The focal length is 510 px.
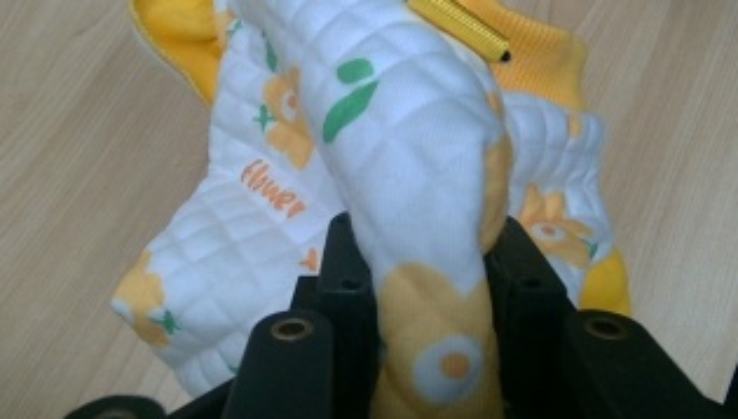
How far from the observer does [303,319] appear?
2.92 inches

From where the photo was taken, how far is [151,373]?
0.749ft

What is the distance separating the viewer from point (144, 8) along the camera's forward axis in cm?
17.4

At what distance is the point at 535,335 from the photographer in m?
0.079

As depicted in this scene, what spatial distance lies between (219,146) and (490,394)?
0.337ft

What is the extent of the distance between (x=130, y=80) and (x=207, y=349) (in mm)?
199

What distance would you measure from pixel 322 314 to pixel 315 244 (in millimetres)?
32

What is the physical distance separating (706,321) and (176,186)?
0.255 m

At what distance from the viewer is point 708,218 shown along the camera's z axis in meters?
0.238

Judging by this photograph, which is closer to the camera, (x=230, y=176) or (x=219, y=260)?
(x=219, y=260)

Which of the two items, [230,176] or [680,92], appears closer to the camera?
[230,176]

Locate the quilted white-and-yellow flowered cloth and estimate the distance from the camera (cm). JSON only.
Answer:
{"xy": [387, 160], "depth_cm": 8.2}

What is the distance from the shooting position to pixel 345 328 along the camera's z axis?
0.079 meters

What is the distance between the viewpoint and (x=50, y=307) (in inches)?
9.27

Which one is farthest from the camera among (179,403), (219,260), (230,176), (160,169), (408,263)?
(160,169)

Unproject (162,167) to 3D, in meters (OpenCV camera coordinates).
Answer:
(-0.101, -0.021, 0.249)

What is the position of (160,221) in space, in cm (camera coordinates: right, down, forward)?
(-10.0, 0.6, 24.3)

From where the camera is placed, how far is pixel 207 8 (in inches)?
6.86
